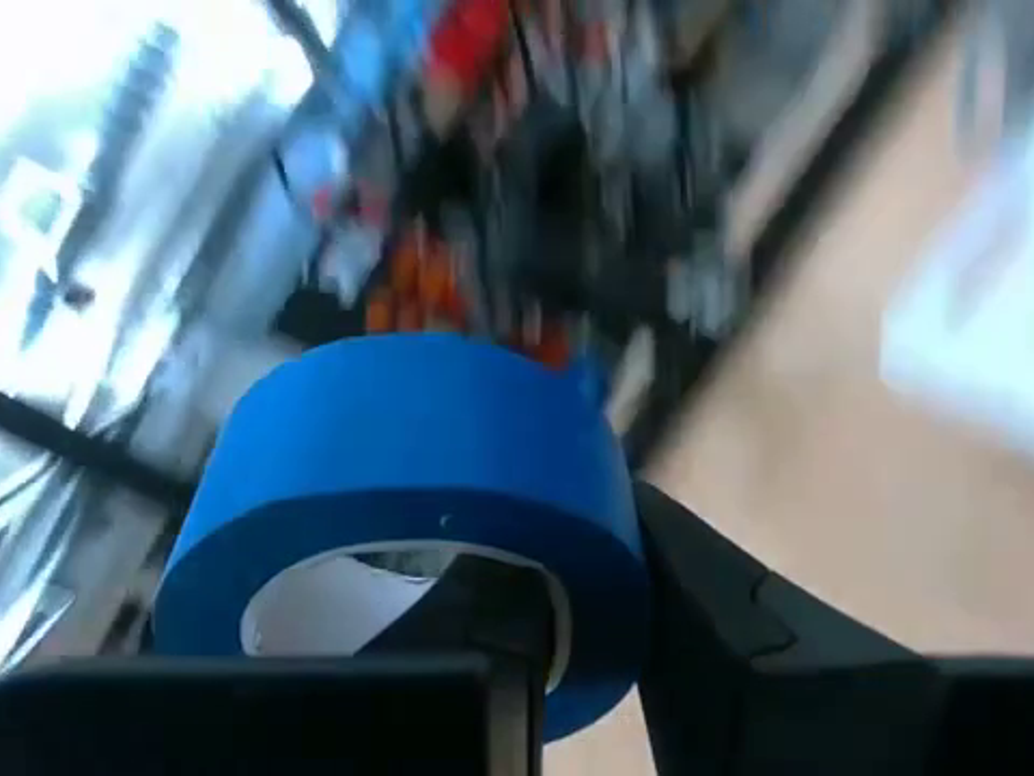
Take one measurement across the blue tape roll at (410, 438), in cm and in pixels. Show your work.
Physical size ≈ 5.4 cm
Opposite edges: (207, 471), (644, 569)
Size in the image = √((644 - 207)² + (569 - 471)²) = 448 px
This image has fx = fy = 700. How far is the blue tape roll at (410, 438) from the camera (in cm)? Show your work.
Depth = focal length · physical size / size in the image = 700 · 5.4 / 448 = 8.4 cm
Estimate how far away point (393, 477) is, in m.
0.075
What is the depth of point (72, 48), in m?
2.656
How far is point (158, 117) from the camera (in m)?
2.762
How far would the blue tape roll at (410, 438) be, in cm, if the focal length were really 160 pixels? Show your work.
Depth = focal length · physical size / size in the image = 160 · 5.4 / 448 = 1.9 cm
